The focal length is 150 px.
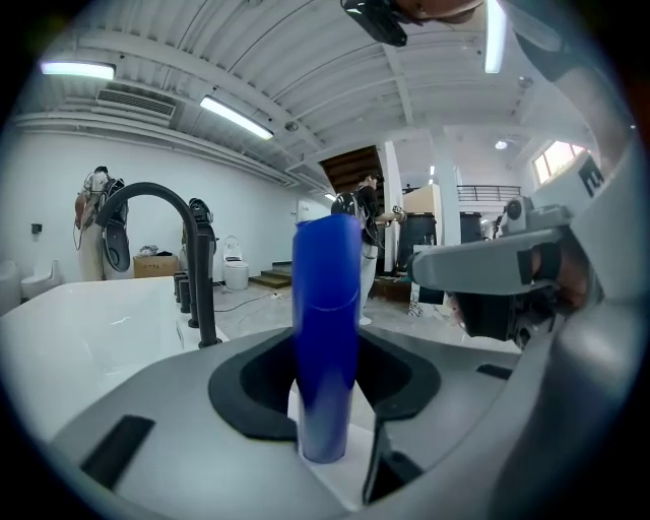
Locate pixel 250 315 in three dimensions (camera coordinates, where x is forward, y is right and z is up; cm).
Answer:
(155.1, -81.1, -70.1)

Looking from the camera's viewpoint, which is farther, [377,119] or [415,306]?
[377,119]

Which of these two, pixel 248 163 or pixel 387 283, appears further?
pixel 248 163

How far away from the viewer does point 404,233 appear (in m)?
2.195

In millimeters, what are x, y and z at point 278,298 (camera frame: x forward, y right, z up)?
(2166, -651, -669)

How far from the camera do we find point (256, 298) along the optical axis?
2.122 meters

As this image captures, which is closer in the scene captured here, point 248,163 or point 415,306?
point 415,306

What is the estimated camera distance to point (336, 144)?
246.2cm

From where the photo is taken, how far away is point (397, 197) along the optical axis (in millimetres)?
3099

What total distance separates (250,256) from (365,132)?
331.1cm

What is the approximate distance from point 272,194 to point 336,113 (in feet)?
7.943

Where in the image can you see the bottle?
[327, 336]

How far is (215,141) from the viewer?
2236 mm

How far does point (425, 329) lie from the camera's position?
1247 millimetres

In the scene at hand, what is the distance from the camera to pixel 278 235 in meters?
3.879

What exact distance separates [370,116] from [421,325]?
9.777 feet

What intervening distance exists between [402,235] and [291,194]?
3.256 meters

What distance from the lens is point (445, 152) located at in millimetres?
1579

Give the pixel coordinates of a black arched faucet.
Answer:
(194, 263)
